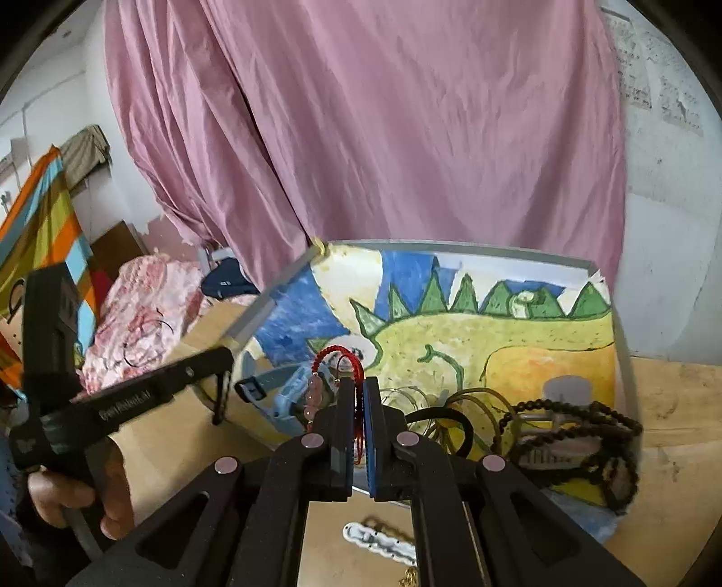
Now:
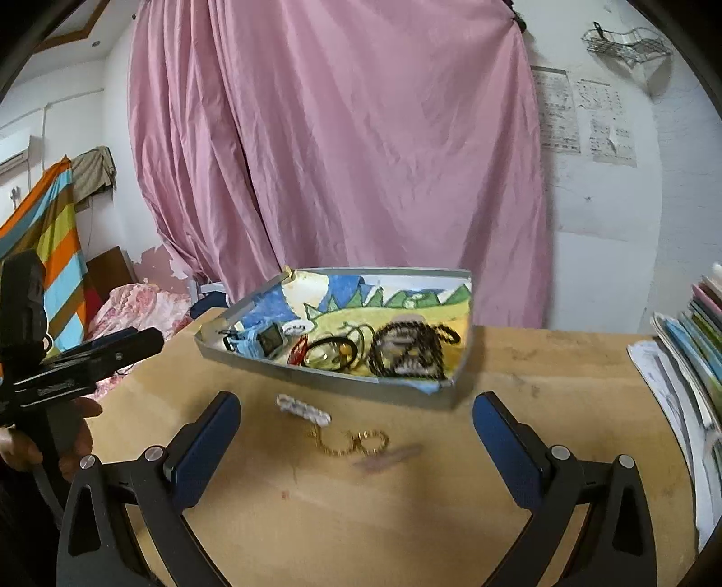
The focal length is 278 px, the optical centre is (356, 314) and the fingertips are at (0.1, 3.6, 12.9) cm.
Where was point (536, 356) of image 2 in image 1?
[675, 412]
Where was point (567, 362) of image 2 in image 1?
[696, 417]
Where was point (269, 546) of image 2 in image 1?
out of view
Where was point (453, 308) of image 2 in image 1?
[586, 326]
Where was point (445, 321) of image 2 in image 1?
[582, 353]
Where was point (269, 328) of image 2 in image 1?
[309, 386]
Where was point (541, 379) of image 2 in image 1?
[681, 452]
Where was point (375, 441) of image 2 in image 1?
out of view
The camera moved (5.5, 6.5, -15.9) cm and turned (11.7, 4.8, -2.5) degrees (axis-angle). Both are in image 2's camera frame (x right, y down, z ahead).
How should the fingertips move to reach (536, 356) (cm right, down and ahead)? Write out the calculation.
Same point in image 1: (675, 412)
Lens distortion: too large to triangulate
Depth ≈ 25.7 cm
Right of the camera ≈ 19.7 cm
Down from the camera ≈ 4.6 cm
Offset = (right, down, depth) - fingertips = (19.7, 4.6, 25.7) - (0.1, 3.6, 12.9) = (19.6, 1.0, 12.8) cm
Is that point where the fingertips would close? no
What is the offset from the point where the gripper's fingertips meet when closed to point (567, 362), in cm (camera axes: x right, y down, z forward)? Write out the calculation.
Same point in image 1: (696, 417)
Lens distortion: too large to triangulate
Depth ≈ 23.5 cm
Right of the camera ≈ 23.0 cm
Down from the camera ≈ 5.2 cm
Offset = (right, down, depth) - fingertips = (23.0, 5.2, 23.5) - (0.1, 3.6, 12.9) = (22.9, 1.6, 10.6) cm
Is that point where the fingertips would close? no
